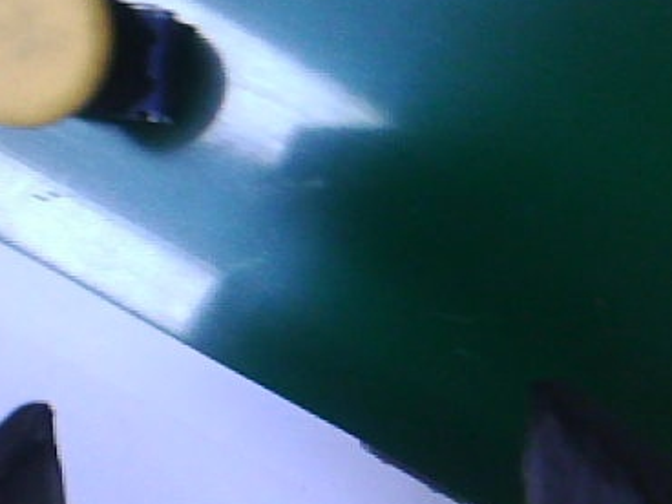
1. Which object lies further away from the lens, pixel <561, 488> or pixel <616, 143>?
1) pixel <616, 143>
2) pixel <561, 488>
1)
2. For this image, determine the depth of pixel <430, 388>.
1) 25 centimeters
2) 50 centimeters
1)
3. Say the depth of pixel <472, 73>.
1) 24 centimeters
2) 11 centimeters
1)
4. Looking at this photo, what's the depth of pixel <105, 174>?
1) 7 centimeters
2) 46 centimeters
3) 13 centimeters
4) 25 centimeters
4)
5. If you stretched a string from pixel <336, 88> straight to pixel <472, 73>, how long would it be?
1) 4 centimeters
2) 7 centimeters
1)
6. For this image, determine the depth of pixel <382, 11>.
1) 24 centimeters
2) 51 centimeters
3) 11 centimeters
4) 110 centimeters
1)
